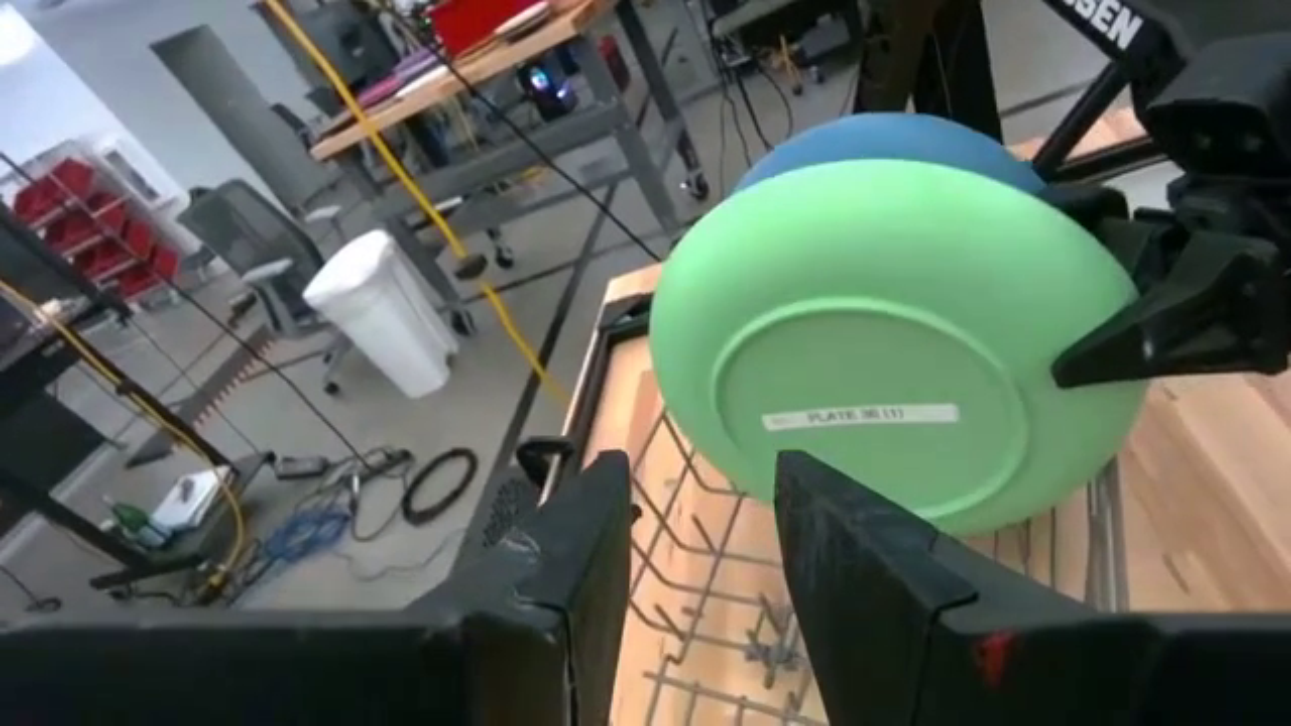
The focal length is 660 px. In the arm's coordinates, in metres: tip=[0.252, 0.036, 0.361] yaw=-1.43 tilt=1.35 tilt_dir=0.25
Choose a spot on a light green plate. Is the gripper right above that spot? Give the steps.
Light green plate: pixel (900, 372)
Where the gripper would land: below the image
Error right in the image ≈ 0.056 m
Error up in the image ≈ 0.169 m
Image right, in the arm's axes = (cos(yaw), sin(yaw)) = (cos(-1.43), sin(-1.43)) = (0.140, -0.990)
Image up, in the arm's axes = (-sin(yaw), cos(yaw)) = (0.990, 0.140)
Move = error right · image right + error up · image up = 0.056 · (0.140, -0.990) + 0.169 · (0.990, 0.140) = (0.175, -0.032) m
Target = tip + move = (0.252, 0.036) + (0.175, -0.032) = (0.427, 0.004) m
Length of the move = √(0.175² + (-0.032)²) = 0.178 m
Lined up (within 0.02 m)? 0.178 ≥ 0.02, so no
